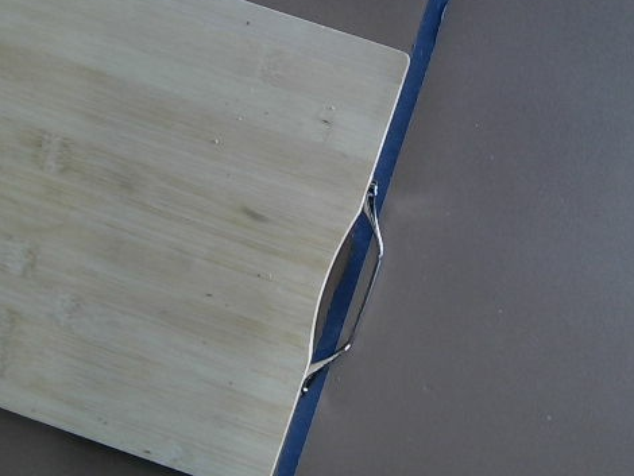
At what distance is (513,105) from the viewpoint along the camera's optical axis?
0.312m

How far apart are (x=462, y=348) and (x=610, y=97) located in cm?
14.8

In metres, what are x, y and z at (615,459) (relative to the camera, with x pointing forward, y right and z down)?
(0.329, 0.156, 0.116)

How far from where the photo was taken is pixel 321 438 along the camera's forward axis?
1.110 feet

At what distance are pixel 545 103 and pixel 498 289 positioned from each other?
0.320 ft

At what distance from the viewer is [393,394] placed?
13.11 inches

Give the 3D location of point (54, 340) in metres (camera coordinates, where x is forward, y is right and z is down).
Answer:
(0.331, -0.137, 0.054)

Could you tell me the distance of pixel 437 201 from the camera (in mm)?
320

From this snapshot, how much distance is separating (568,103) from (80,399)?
296 millimetres

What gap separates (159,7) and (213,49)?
1.35 inches

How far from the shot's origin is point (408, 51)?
313 mm

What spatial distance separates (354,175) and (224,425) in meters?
0.146

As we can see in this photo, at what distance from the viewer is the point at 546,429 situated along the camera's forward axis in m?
0.330

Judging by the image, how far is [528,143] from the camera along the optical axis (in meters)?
0.314

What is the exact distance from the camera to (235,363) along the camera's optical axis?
1.066 ft

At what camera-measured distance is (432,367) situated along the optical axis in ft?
1.083

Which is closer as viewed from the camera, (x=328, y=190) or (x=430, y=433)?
(x=328, y=190)

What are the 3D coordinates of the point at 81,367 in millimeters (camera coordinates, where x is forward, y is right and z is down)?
(332, -124, 68)

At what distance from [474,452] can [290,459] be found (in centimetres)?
9.8
